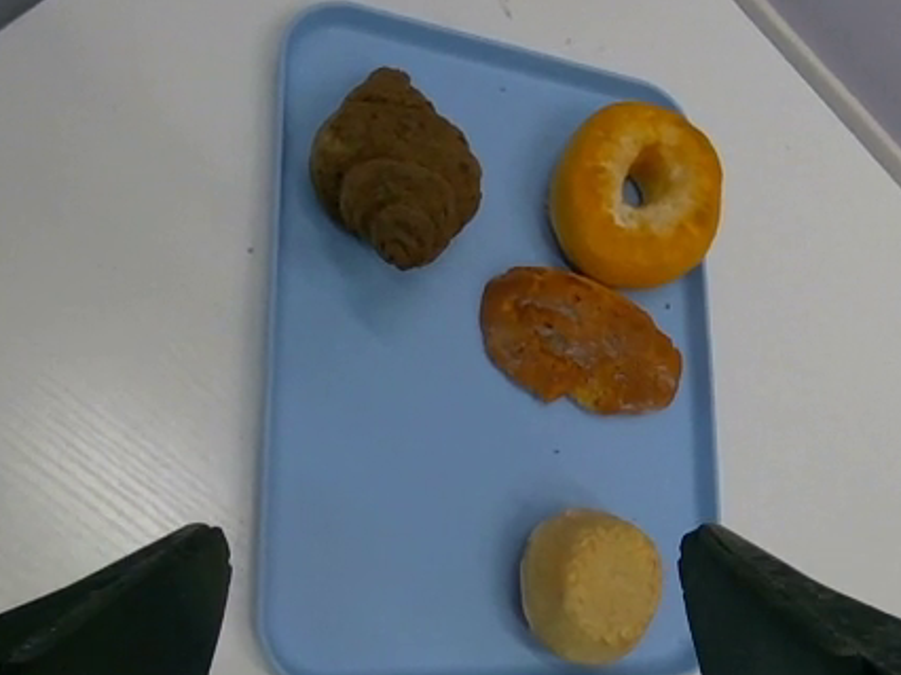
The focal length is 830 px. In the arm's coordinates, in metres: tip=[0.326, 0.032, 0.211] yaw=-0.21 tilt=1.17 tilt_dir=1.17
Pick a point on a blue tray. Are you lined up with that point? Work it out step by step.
Blue tray: at (411, 468)
Spot straight below the gripper: (272, 599)
Offset right in the image ≈ 0.056 m
Offset up in the image ≈ 0.056 m
Image right, in the arm's axes = (cos(yaw), sin(yaw)) = (cos(-0.21), sin(-0.21)) = (0.978, -0.208)
Image up, in the arm's axes = (-sin(yaw), cos(yaw)) = (0.208, 0.978)
Move = offset right × image right + offset up × image up = 0.056 × (0.978, -0.208) + 0.056 × (0.208, 0.978) = (0.066, 0.043) m
Target = tip + move = (0.326, 0.032) + (0.066, 0.043) = (0.392, 0.075) m
Distance to move = √(0.066² + 0.043²) = 0.079 m
Lined up (within 0.02 m)? 0.079 ≥ 0.02, so no
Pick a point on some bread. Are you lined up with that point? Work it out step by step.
Bread: at (572, 339)
Spot straight below the gripper: (272, 599)
Offset right in the image ≈ 0.122 m
Offset up in the image ≈ 0.115 m
Image right, in the arm's axes = (cos(yaw), sin(yaw)) = (cos(-0.21), sin(-0.21)) = (0.978, -0.208)
Image up, in the arm's axes = (-sin(yaw), cos(yaw)) = (0.208, 0.978)
Move = offset right × image right + offset up × image up = 0.122 × (0.978, -0.208) + 0.115 × (0.208, 0.978) = (0.143, 0.087) m
Target = tip + move = (0.326, 0.032) + (0.143, 0.087) = (0.469, 0.119) m
Distance to move = √(0.143² + 0.087²) = 0.167 m
Lined up (within 0.02 m)? 0.167 ≥ 0.02, so no
